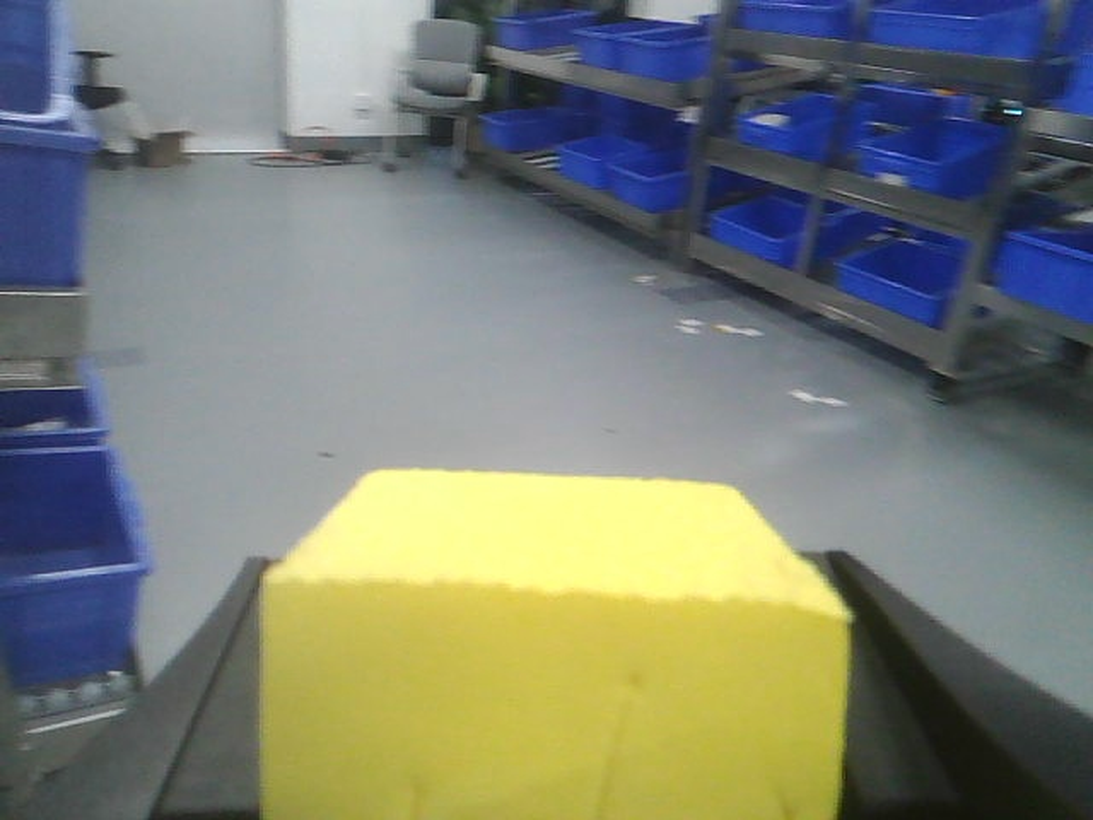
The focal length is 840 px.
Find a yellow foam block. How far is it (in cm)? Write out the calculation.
Position in the image: (549, 682)
Opposite edges: (262, 644), (849, 644)
Apparent size = 849 - 262 = 587 px
Real size ~ 5.2 cm
Distance from the camera = focal length * real size / apparent size = 840 * 5.2 / 587 = 7.4 cm
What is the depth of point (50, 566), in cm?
144.1
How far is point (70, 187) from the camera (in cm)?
76.5
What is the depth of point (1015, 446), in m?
2.321
